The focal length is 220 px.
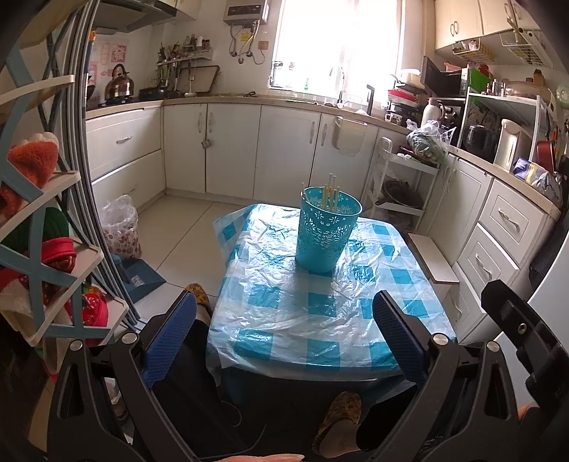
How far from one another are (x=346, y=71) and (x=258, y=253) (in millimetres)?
1804

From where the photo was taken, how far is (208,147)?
1368mm

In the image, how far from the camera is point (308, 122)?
1218 mm

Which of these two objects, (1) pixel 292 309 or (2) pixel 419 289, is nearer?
(1) pixel 292 309

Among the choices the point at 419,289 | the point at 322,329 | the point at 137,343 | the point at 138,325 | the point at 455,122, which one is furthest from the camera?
the point at 455,122

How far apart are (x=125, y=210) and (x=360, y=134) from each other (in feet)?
4.279

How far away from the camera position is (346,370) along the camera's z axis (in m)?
0.287

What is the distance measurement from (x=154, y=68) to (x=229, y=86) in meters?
0.792

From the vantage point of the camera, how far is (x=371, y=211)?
1220 mm

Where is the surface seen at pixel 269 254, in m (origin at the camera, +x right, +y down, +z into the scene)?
(-0.031, 0.056, 0.511)

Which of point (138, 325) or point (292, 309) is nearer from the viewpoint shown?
point (292, 309)

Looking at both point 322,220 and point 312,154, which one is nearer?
point 322,220

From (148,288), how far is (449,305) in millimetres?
1394

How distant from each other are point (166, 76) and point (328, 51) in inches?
56.31

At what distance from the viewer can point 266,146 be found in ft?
4.370

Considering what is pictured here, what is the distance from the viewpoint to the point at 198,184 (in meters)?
1.528

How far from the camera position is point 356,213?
44.3 cm

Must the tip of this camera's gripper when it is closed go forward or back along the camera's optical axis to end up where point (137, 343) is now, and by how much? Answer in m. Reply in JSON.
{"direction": "back", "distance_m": 0.068}

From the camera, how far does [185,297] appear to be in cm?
10.1

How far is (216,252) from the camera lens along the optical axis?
1.146m

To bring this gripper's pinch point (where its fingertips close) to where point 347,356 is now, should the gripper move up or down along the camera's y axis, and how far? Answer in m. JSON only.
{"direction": "down", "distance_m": 0.170}

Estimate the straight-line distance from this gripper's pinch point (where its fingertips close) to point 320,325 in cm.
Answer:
26.9

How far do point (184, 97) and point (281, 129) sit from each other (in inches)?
34.48

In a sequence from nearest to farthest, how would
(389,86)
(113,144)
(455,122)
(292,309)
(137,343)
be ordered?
(137,343), (292,309), (113,144), (455,122), (389,86)

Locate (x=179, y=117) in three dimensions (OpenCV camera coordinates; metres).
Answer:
(-0.729, -0.792, 1.261)

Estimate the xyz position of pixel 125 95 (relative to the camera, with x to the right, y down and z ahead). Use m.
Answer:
(-1.093, -0.941, 0.999)

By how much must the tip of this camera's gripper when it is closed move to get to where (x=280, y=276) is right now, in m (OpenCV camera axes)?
(-0.006, 0.061, 0.324)
